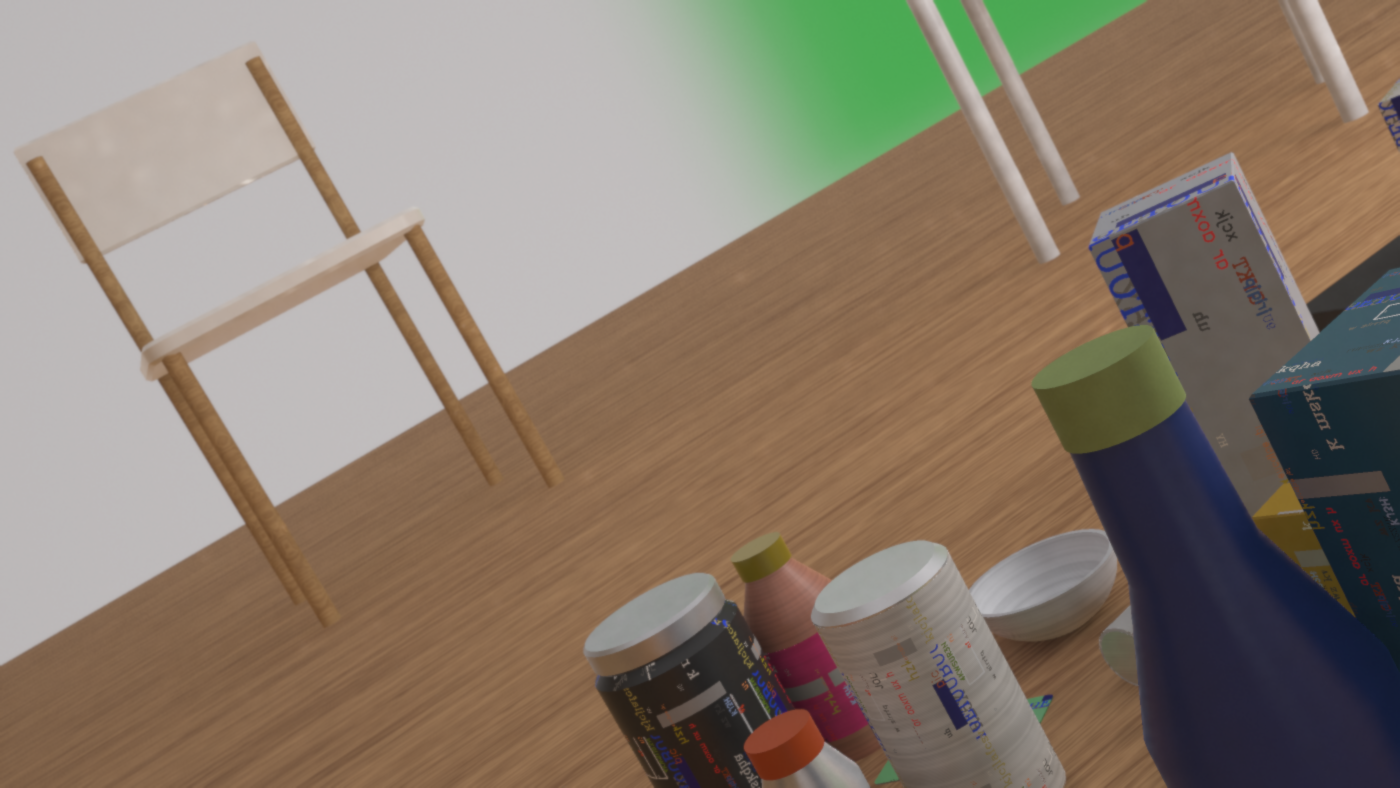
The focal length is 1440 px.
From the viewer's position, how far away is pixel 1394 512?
327 mm

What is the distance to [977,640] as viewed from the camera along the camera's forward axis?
1.981 feet

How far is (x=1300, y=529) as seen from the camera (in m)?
0.558

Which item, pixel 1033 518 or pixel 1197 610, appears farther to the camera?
pixel 1033 518

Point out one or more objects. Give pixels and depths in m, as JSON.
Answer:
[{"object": "jar", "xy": [686, 683], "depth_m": 0.694}]

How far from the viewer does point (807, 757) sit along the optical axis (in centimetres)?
56.9

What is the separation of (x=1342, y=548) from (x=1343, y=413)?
0.039 m

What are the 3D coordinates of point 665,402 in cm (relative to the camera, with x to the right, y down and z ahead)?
(-5.7, 1.4, 236.0)

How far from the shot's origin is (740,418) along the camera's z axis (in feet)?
6.137

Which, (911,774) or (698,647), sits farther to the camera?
(698,647)

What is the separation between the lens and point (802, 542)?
119.0 cm

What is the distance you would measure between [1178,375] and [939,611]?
16.2cm

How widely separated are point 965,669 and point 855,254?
238.7 cm

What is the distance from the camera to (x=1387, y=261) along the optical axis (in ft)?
3.208

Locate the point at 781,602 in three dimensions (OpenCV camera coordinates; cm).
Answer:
(4.2, 10.9, 74.8)

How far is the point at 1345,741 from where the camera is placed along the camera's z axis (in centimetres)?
31.4

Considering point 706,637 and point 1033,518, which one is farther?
point 1033,518

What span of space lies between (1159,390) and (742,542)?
981 millimetres
